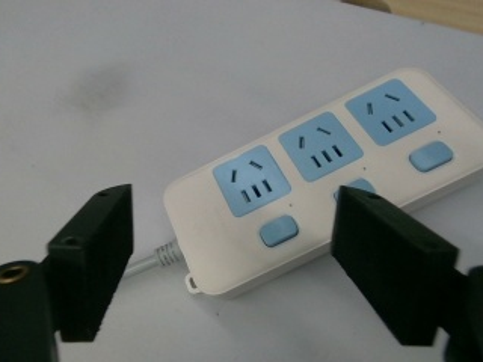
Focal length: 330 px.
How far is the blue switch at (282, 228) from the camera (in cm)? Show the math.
Actual size ≈ 1.9 cm
Edges: (261, 239), (295, 222)
Size in pixels = √((295 - 261)² + (239 - 222)²) = 38 px
Depth = focal length · actual size / size in pixels = 330 · 1.9 / 38 = 16.5 cm
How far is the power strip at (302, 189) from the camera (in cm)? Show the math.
Actual size ≈ 16.3 cm
Edges: (181, 249), (465, 110)
Size in pixels = √((465 - 181)² + (249 - 110)²) = 316 px
Depth = focal length · actual size / size in pixels = 330 · 16.3 / 316 = 17.0 cm
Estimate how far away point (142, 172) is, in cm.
23.5
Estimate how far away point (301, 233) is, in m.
0.162
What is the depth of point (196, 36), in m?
0.279
